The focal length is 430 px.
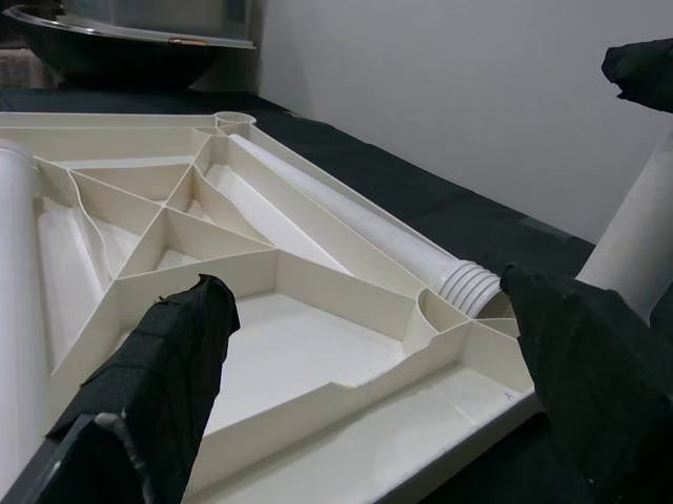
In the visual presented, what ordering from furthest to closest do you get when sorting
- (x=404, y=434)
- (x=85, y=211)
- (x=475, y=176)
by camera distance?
(x=475, y=176), (x=85, y=211), (x=404, y=434)

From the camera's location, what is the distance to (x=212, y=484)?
0.568ft

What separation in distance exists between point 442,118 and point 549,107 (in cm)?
14.1

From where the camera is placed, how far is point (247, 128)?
51.7 centimetres

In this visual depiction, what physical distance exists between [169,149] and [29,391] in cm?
36.5

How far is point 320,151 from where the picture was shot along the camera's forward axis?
0.59 metres

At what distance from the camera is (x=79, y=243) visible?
303mm

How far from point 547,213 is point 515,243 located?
0.10m

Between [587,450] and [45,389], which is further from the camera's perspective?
[45,389]

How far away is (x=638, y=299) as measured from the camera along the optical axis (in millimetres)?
234

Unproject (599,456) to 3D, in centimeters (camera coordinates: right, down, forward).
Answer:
(4.2, 3.3, 6.8)

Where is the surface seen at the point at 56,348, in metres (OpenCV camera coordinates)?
(-0.140, 0.048, 0.211)

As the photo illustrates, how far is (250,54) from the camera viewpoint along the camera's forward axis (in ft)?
2.70

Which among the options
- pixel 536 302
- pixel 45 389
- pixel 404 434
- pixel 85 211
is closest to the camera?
pixel 536 302

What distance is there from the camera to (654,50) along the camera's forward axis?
0.20 meters

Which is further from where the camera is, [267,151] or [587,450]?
[267,151]

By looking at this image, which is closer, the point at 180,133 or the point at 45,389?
the point at 45,389

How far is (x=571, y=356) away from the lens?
0.08m

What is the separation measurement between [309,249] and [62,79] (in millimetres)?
673

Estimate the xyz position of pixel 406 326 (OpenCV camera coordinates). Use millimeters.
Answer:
(45, 49, 281)

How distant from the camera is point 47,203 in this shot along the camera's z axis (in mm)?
330

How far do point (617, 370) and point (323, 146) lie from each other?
23.20 inches
